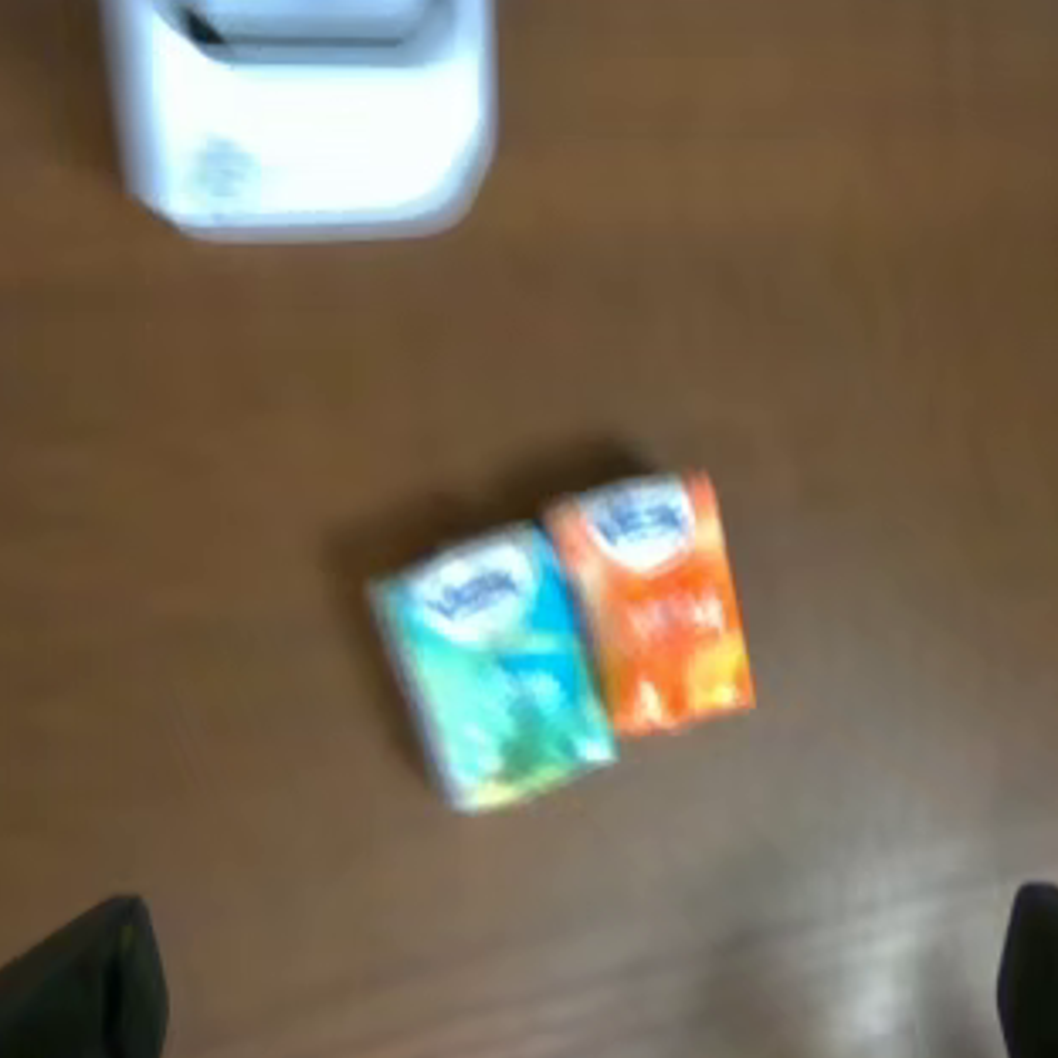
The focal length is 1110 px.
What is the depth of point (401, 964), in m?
0.345
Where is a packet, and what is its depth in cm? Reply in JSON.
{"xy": [476, 622], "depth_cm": 32.5}
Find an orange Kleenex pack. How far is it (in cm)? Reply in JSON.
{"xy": [635, 530], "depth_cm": 34.2}
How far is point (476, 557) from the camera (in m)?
0.327
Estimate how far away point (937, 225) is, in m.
0.427
